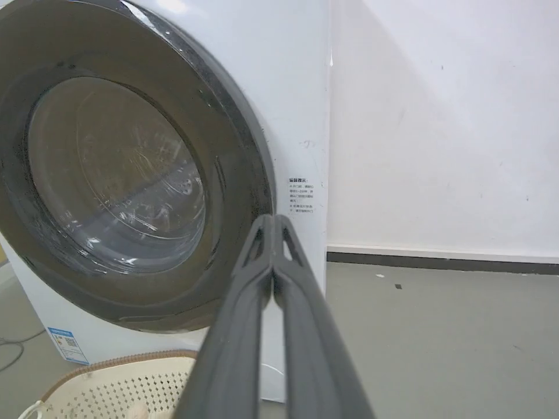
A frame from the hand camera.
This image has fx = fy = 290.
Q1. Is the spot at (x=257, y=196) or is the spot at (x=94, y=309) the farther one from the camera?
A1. Out of the spot at (x=257, y=196) and the spot at (x=94, y=309), the one further from the camera is the spot at (x=94, y=309).

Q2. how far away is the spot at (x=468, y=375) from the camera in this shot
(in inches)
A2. The picture puts the spot at (x=468, y=375) at a depth of 25.0 inches.

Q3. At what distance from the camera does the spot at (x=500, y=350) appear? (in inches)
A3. The picture puts the spot at (x=500, y=350) at a depth of 26.9 inches.

